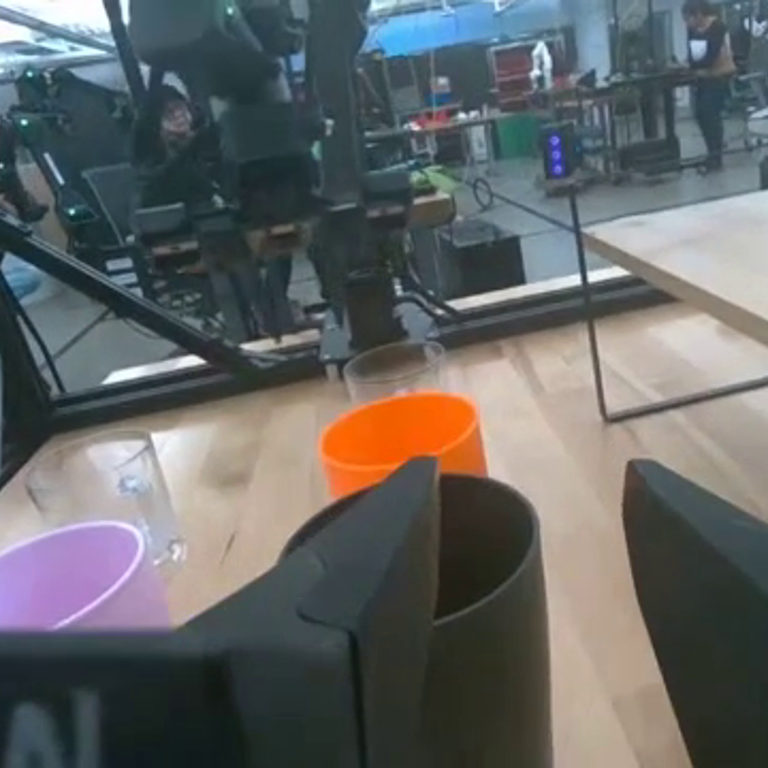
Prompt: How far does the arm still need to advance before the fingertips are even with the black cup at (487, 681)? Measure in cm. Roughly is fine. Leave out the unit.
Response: 4

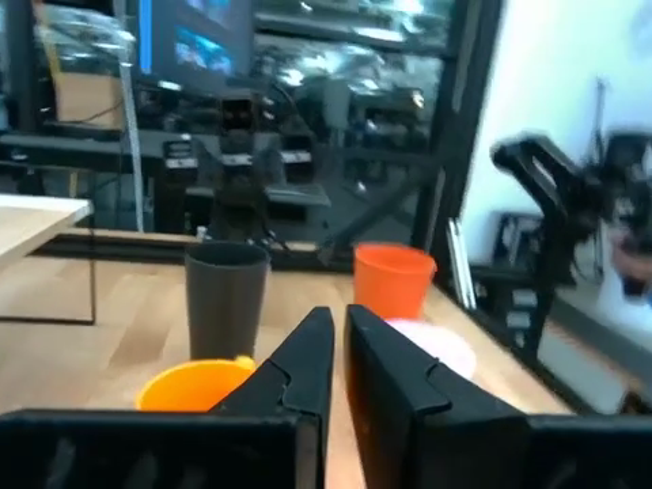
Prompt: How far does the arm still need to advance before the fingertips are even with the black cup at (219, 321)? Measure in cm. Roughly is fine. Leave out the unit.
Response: 25

